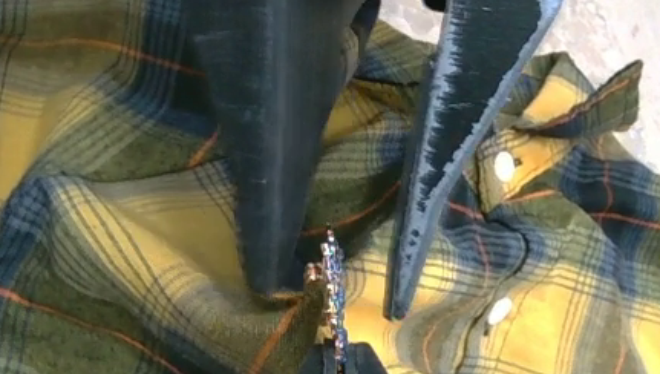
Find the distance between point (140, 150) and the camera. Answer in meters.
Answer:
0.221
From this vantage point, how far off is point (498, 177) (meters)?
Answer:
0.274
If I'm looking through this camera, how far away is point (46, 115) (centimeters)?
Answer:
23.7
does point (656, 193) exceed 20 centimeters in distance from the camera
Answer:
Yes
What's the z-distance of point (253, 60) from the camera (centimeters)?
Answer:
14.2
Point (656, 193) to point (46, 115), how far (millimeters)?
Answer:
272
